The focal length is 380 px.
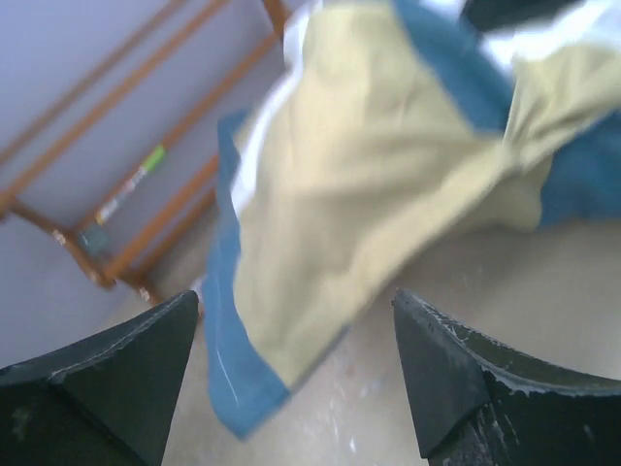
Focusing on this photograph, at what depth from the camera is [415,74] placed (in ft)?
0.711

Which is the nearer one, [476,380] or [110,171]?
[476,380]

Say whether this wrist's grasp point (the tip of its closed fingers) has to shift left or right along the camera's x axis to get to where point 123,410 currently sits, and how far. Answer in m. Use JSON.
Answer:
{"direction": "left", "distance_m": 0.038}

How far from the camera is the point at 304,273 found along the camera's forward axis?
0.221m

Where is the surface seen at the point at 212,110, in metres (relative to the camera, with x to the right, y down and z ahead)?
(-0.173, -0.210, 0.628)

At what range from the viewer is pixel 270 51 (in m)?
0.670

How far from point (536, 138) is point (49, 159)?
47.1 centimetres

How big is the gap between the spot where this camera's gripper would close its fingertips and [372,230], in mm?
89

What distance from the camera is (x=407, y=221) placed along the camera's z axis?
219 millimetres

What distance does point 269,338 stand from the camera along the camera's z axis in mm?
226

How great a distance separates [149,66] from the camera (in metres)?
0.515

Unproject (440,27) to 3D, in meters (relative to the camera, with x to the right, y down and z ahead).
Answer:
(0.072, -0.121, 0.216)

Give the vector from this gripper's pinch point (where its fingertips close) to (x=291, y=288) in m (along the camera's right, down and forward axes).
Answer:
(-0.006, 0.006, 0.074)

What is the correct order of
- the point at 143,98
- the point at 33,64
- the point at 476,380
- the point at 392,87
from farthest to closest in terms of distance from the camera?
the point at 143,98
the point at 33,64
the point at 392,87
the point at 476,380

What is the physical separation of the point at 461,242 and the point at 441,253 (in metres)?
0.030

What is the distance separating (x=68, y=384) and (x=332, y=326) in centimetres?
16.1

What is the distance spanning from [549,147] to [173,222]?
600mm

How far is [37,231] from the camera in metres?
0.519

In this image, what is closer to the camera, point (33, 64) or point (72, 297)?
point (33, 64)

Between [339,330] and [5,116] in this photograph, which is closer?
[339,330]

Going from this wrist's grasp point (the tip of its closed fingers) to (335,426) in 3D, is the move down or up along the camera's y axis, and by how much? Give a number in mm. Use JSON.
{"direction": "down", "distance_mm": 201}

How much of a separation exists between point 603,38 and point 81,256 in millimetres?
563

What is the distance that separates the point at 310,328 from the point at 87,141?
1.531 feet

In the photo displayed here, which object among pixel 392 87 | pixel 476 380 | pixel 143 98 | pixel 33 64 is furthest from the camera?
pixel 143 98

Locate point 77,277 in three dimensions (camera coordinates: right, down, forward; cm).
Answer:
(-37.6, 6.4, 59.0)

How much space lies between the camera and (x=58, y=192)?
51.9 centimetres

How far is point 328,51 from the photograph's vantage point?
0.740 ft
